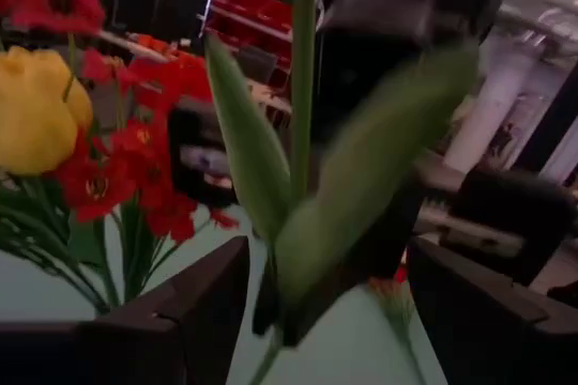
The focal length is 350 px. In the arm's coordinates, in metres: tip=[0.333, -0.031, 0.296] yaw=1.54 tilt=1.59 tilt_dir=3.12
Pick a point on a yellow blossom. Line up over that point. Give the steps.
Yellow blossom: pixel (20, 107)
Where the gripper would land: (320, 282)
Gap right in the image ≈ -0.123 m
Gap up in the image ≈ 0.034 m
Image right, in the arm's axes = (cos(yaw), sin(yaw)) = (cos(1.54), sin(1.54)) = (0.031, 1.000)
Image up, in the arm's axes = (-sin(yaw), cos(yaw)) = (-1.000, 0.031)
Move = gap right × image right + gap up × image up = -0.123 × (0.031, 1.000) + 0.034 × (-1.000, 0.031) = (-0.038, -0.122) m
New position = tip + move = (0.333, -0.031) + (-0.038, -0.122) = (0.295, -0.153) m
Length of the move = √((-0.038)² + (-0.122)²) = 0.128 m
Lined up before the move (within 0.02 m)? 0.128 ≥ 0.02, so no
